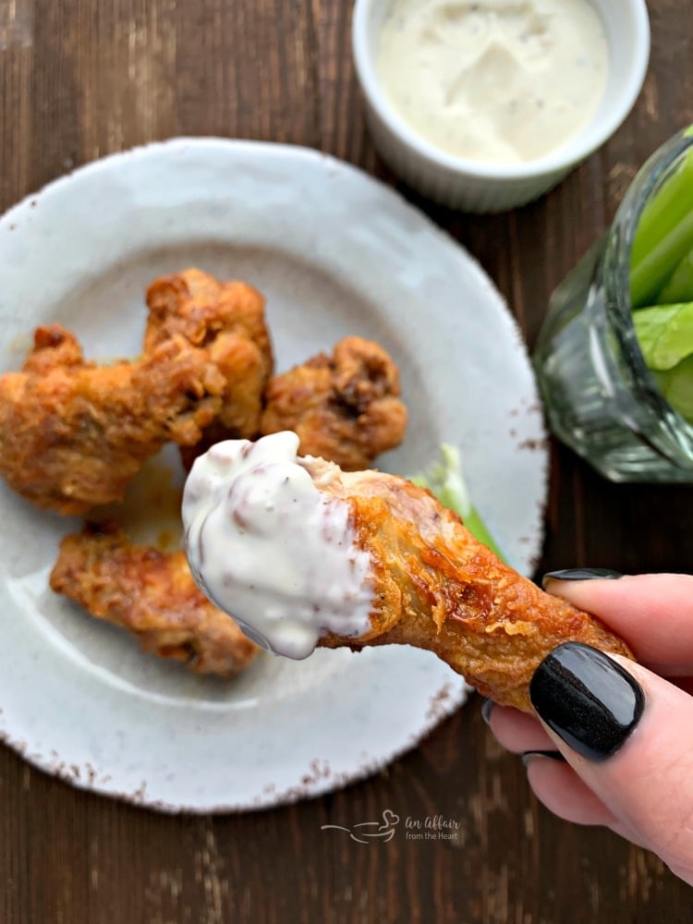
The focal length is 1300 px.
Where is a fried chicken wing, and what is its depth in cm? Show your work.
Pixel: (364, 569)
Endpoints: (183, 495), (626, 654)
Apparent size = sqrt((626 - 183)^2 + (654 - 495)^2) = 471 px
Actual size: about 8.3 cm
Distance = focal length * actual size / apparent size = 1300 * 8.3 / 471 = 22.9 cm
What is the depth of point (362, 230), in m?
0.307
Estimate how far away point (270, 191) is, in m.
0.306
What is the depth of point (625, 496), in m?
0.324
